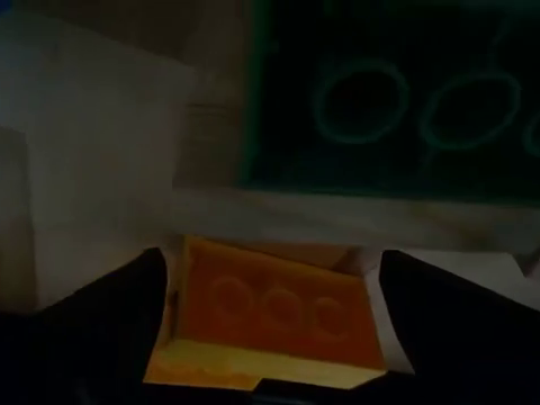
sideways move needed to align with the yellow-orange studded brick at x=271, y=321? left by 3 millimeters
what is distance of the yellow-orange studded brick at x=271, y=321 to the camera about 98 millimeters
